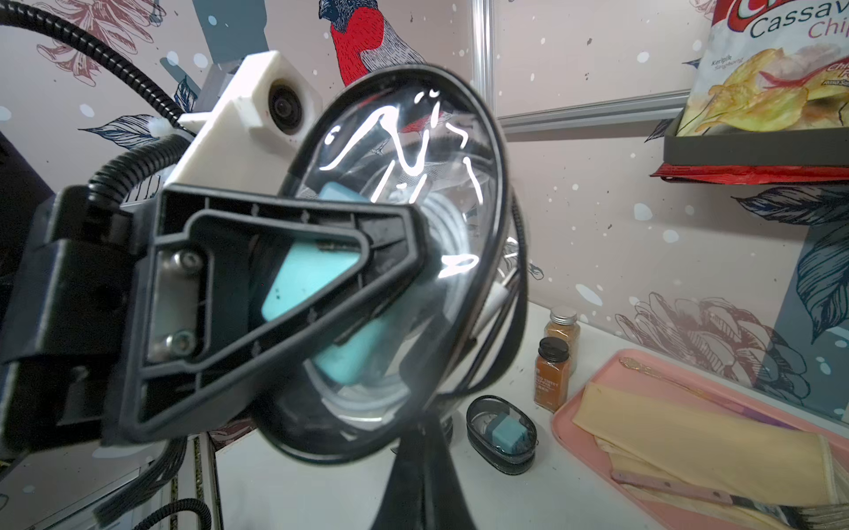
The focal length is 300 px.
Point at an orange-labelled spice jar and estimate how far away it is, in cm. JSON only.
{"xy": [552, 361], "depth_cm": 45.0}
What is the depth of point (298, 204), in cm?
8.1
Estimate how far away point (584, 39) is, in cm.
55.6
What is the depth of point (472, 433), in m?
0.433
